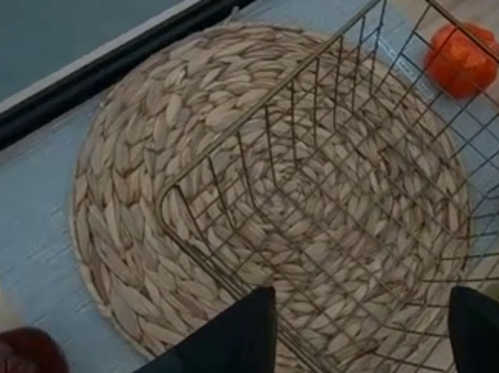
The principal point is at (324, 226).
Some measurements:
> Relative to the camera, what is the 3D location of the red apple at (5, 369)? Give three values in centimetres along the axes x right, y forward, z up.
(-21.3, 32.9, -9.6)
